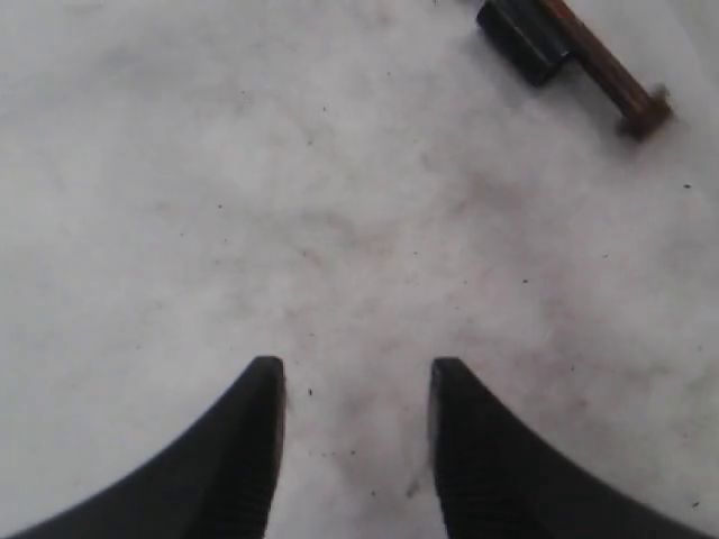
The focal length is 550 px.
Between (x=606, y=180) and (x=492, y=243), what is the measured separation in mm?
47

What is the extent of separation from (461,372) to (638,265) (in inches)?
4.53

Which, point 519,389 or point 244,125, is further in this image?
point 244,125

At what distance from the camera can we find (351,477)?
0.602 ft

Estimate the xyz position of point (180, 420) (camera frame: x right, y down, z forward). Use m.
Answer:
(-0.062, 0.060, 0.188)

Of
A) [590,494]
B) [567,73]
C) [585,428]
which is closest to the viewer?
[590,494]

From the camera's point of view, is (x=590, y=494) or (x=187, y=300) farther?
(x=187, y=300)

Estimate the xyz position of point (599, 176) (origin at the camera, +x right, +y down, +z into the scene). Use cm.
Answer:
(8.5, -2.4, 19.8)

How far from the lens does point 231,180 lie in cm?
20.3

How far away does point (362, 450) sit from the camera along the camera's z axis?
0.606 feet

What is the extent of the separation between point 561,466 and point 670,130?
0.541 feet

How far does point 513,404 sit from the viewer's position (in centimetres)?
18.6

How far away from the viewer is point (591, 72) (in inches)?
7.65

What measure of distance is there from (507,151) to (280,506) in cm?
14.6

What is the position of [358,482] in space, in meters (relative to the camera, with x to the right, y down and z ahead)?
(-0.001, 0.079, 0.183)

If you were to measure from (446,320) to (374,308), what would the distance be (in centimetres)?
2.5

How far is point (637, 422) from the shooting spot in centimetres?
18.4

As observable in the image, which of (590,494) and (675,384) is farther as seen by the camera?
(675,384)

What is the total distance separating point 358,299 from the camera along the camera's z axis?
0.635 feet

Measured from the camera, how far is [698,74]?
8.02 inches

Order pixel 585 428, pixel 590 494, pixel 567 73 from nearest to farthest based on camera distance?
1. pixel 590 494
2. pixel 585 428
3. pixel 567 73

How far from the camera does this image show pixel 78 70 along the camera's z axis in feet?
0.70

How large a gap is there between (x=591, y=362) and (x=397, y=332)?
0.217 ft
